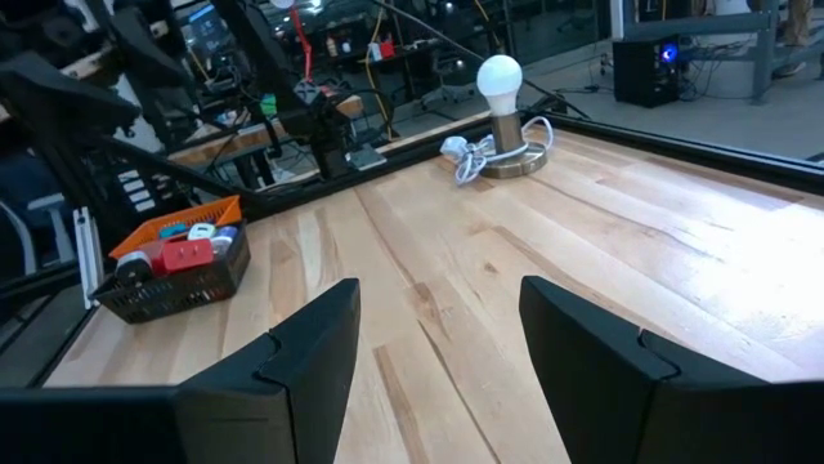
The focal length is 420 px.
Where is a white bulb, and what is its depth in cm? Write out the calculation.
Location: (498, 72)
Opposite edges: (499, 54), (499, 115)
Apparent size = 115 - 54 = 61 px
Actual size ≈ 8.2 cm
Depth = focal length × actual size / apparent size = 420 × 8.2 / 61 = 56.5 cm
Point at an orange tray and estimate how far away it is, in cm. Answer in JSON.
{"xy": [219, 213], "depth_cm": 62.1}
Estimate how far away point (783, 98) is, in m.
2.644
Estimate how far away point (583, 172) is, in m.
0.528
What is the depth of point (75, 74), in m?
0.312
